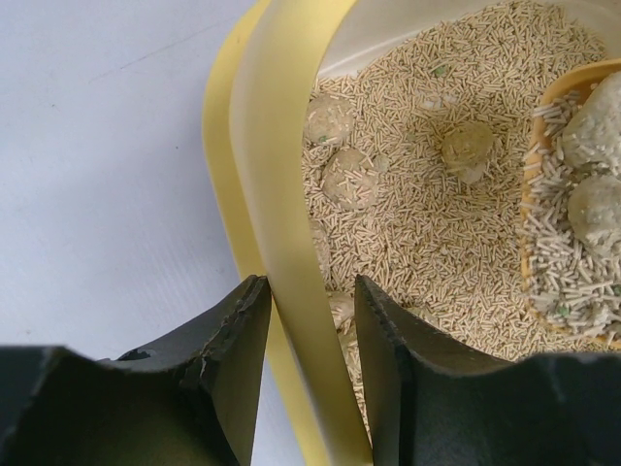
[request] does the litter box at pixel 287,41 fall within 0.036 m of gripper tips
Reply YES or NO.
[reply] NO
